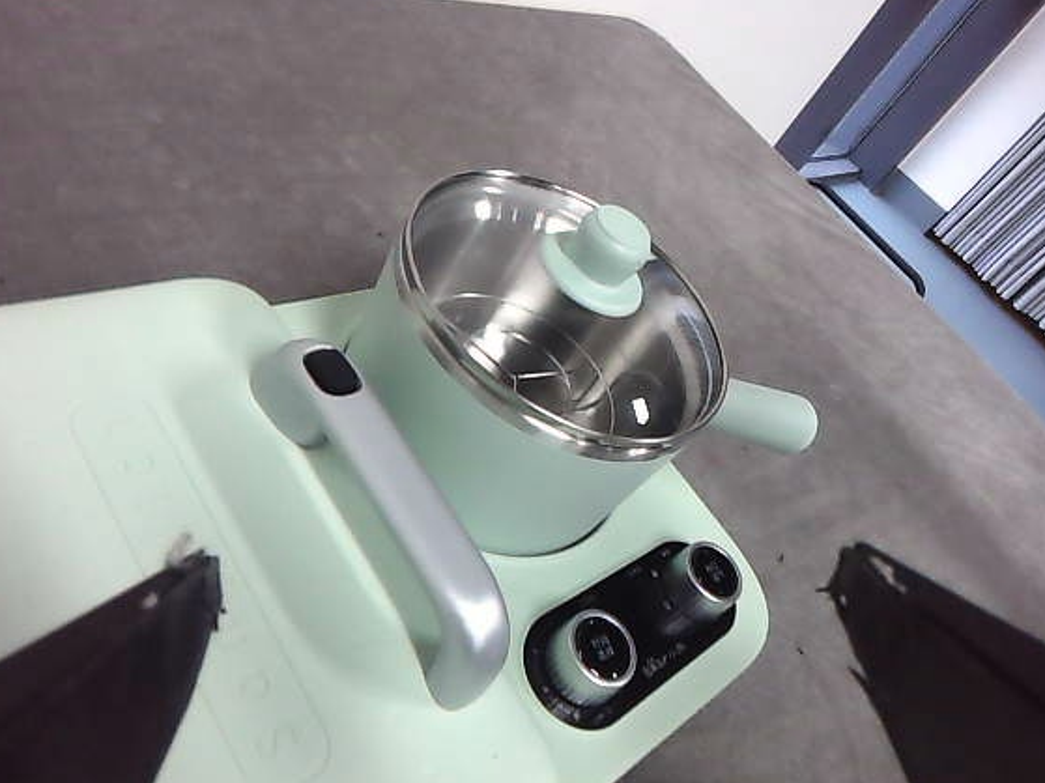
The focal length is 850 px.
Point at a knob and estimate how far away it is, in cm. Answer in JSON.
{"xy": [593, 651], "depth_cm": 34.0}
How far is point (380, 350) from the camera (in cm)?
34.8
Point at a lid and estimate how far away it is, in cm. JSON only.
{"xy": [543, 290], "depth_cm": 36.6}
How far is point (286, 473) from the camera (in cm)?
31.2
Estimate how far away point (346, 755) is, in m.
0.26
